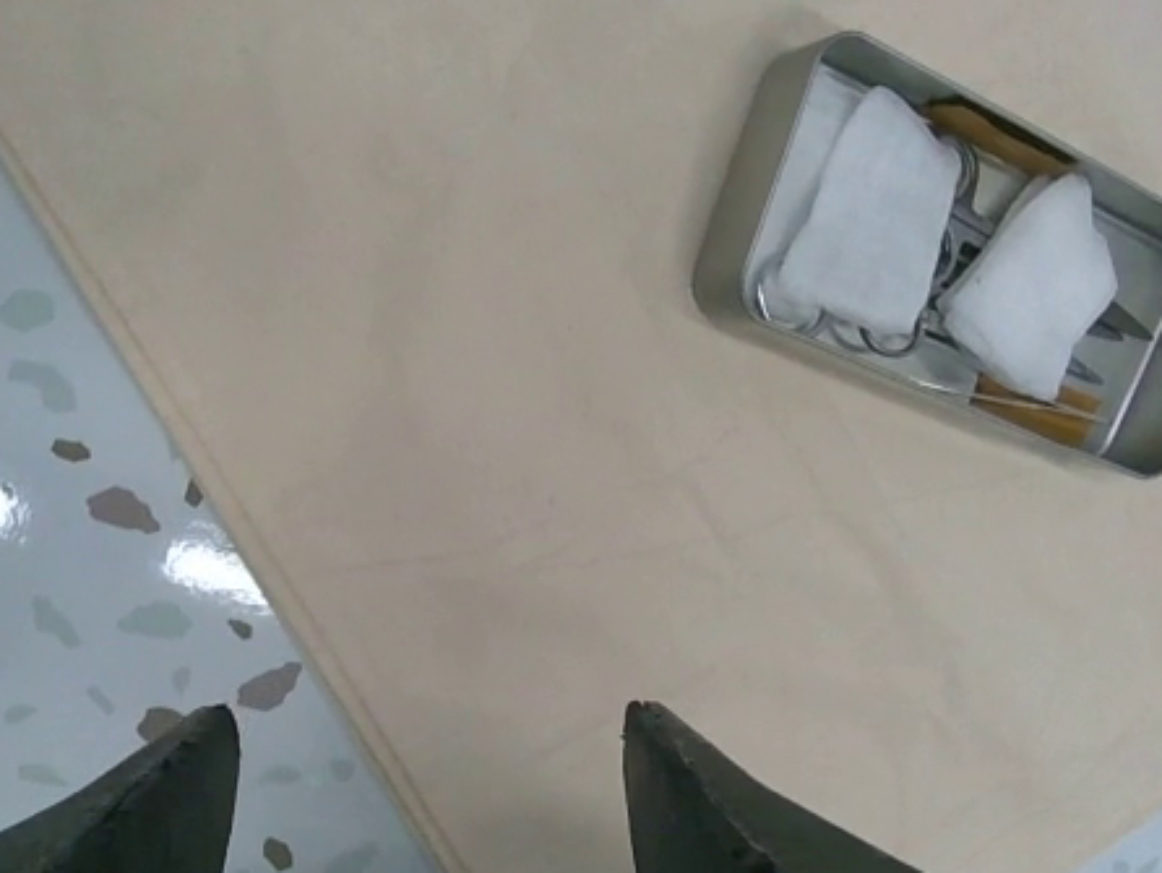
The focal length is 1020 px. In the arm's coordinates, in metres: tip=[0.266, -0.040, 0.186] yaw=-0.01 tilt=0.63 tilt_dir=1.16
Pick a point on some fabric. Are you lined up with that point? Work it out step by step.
Fabric: at (1040, 282)
Where the gripper would land if lowered straight down: (298, 486)
Error right in the picture ~ 0.255 m
Error up in the picture ~ 0.062 m
Picture right, in the arm's axes = (cos(yaw), sin(yaw)) = (cos(-0.01), sin(-0.01)) = (1.000, -0.010)
Picture up, in the arm's axes = (-sin(yaw), cos(yaw)) = (0.010, 1.000)
Move = error right * picture right + error up * picture up = 0.255 * (1.000, -0.010) + 0.062 * (0.010, 1.000) = (0.256, 0.059) m
New position = tip + move = (0.266, -0.040) + (0.256, 0.059) = (0.522, 0.019) m
Length of the move = sqrt(0.256**2 + 0.059**2) = 0.263 m
Lined up (within 0.02 m)? 0.263 >= 0.02, so no
